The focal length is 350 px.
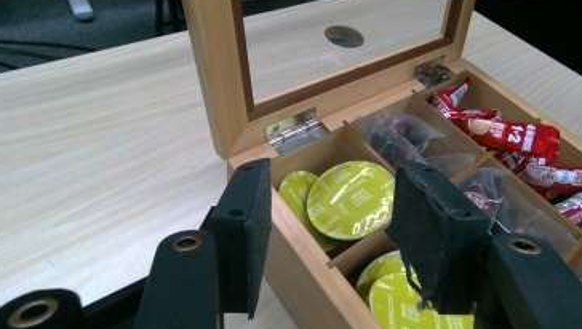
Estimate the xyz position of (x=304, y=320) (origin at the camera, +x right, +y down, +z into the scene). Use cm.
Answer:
(0.8, 8.9, 19.6)

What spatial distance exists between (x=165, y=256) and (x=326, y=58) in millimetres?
364

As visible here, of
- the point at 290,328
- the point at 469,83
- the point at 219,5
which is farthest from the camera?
the point at 469,83

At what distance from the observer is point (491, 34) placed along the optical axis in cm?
48.2

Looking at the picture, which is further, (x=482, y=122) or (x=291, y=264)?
(x=482, y=122)

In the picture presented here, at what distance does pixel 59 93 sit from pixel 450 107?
0.325m

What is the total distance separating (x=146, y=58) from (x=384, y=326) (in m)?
0.331

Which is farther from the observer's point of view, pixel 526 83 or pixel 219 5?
pixel 526 83

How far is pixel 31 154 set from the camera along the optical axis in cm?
26.8

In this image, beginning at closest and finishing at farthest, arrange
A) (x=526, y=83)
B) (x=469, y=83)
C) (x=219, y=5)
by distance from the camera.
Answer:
(x=219, y=5), (x=469, y=83), (x=526, y=83)

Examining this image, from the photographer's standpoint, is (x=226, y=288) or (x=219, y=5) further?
(x=219, y=5)

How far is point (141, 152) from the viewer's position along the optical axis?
11.10 inches

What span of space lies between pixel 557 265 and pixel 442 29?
0.847ft

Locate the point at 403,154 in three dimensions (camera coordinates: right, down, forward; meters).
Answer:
(0.073, -0.007, 0.221)

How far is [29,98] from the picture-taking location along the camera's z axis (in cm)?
30.4

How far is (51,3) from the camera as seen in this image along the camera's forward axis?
1480 millimetres

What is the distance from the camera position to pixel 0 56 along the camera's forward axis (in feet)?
4.083

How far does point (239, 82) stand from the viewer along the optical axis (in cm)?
17.7

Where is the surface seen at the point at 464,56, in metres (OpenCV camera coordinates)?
(0.223, -0.139, 0.438)

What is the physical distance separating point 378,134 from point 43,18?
5.476 ft

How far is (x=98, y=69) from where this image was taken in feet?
1.107

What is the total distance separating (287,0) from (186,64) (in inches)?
30.43

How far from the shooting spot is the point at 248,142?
0.655 feet
